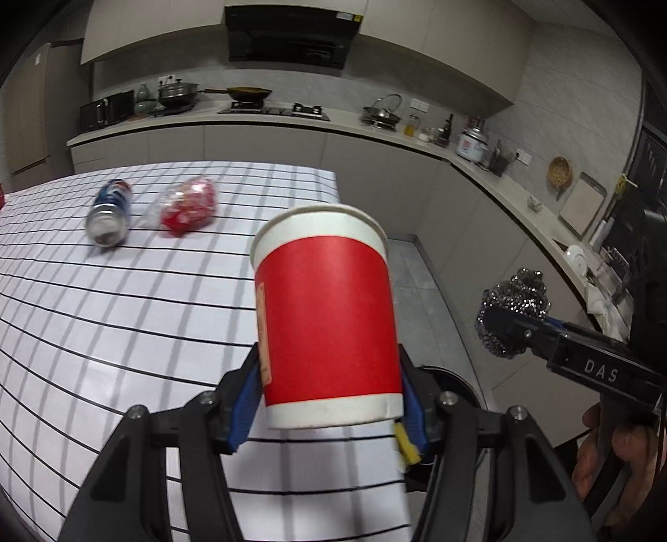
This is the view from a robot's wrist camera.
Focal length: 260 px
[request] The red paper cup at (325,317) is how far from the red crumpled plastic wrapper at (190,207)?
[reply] approx. 0.267 m
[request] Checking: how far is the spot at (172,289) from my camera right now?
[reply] approx. 0.221 m
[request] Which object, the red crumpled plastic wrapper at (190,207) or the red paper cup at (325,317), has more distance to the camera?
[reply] the red crumpled plastic wrapper
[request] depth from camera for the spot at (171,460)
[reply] approx. 0.118 m
